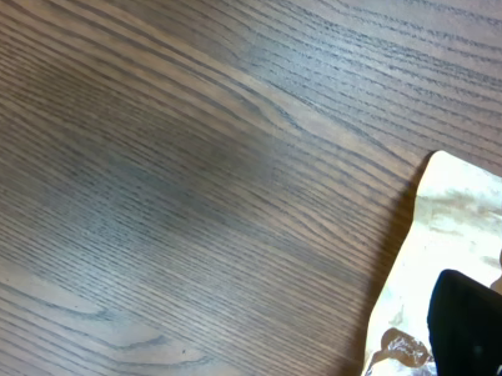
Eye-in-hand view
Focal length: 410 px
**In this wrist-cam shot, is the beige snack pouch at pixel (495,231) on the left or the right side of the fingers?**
Right.

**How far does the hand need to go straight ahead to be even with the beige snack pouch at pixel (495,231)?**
11.0 cm.

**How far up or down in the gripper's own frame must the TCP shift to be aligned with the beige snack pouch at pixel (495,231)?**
6.5 cm down.

